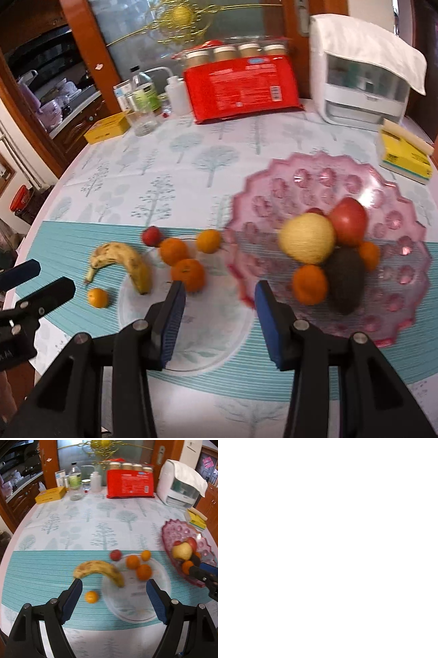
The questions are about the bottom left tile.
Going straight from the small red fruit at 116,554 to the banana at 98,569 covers 0.062 meters.
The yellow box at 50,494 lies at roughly 0.465 meters from the camera.
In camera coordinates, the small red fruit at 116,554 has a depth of 0.281 meters.
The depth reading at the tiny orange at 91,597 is 0.210 meters.
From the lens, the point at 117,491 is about 0.461 meters away.
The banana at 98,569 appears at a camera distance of 0.255 meters.
